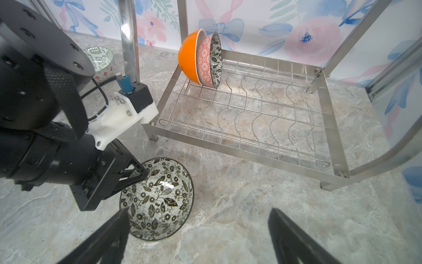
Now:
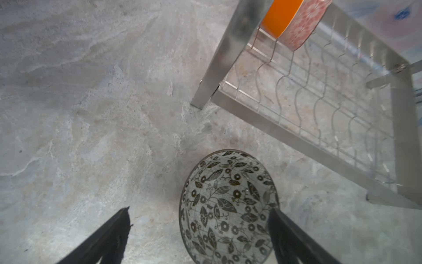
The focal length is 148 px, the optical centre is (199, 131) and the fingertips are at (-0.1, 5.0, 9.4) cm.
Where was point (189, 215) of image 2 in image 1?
[137, 208]
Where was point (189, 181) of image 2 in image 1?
[136, 185]
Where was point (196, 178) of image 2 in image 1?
[143, 183]
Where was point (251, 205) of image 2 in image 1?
[186, 197]
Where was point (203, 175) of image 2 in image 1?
[150, 181]
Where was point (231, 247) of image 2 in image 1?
[166, 228]
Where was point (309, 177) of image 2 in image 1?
[251, 175]
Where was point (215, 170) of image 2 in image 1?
[159, 177]
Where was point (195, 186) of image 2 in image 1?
[143, 189]
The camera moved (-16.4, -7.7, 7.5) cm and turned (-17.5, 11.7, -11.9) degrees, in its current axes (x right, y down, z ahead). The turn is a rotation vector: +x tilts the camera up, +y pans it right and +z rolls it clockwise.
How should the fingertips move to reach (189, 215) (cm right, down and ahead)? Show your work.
Match in image 1: (137, 208)
Lens distortion: small
Corrected for the turn = (137, 208) rotated by (17.5, -11.7, 11.9) degrees = (95, 146)
Shift in x = 95 − 189 = -94 px
Pixels from centre = 95 − 199 = -104 px
Depth = (focal length × move right − pixels from centre × move ahead) / shift = (148 × (-16.4) − (-104) × 7.5) / (-94) = (-2427.2 − (-780)) / (-94) = -1647.2 / (-94) = 17.5 cm
Right of the camera ≈ -1.2 cm
Down from the camera ≈ 9.2 cm
Offset = (right, down, depth) − fingertips = (-1.2, 9.2, 17.5) − (-0.1, 5.0, 9.4) = (-1.1, 4.2, 8.1) cm
Would the fingertips close on that exact spot? no
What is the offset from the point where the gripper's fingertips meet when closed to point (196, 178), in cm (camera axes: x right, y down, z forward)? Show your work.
Match in image 1: (143, 183)
Lens distortion: small
Corrected for the turn = (143, 183) rotated by (17.5, -11.7, 11.9) degrees = (103, 122)
Shift in x = 103 − 196 = -93 px
Pixels from centre = 103 − 199 = -96 px
Depth = (focal length × move right − pixels from centre × move ahead) / shift = (148 × (-16.4) − (-96) × 7.5) / (-93) = (-2427.2 − (-720)) / (-93) = -1707.2 / (-93) = 18.4 cm
Right of the camera ≈ -0.4 cm
Down from the camera ≈ 5.5 cm
Offset = (right, down, depth) − fingertips = (-0.4, 5.5, 18.4) − (-0.1, 5.0, 9.4) = (-0.3, 0.5, 9.0) cm
Would the fingertips close on that exact spot? no
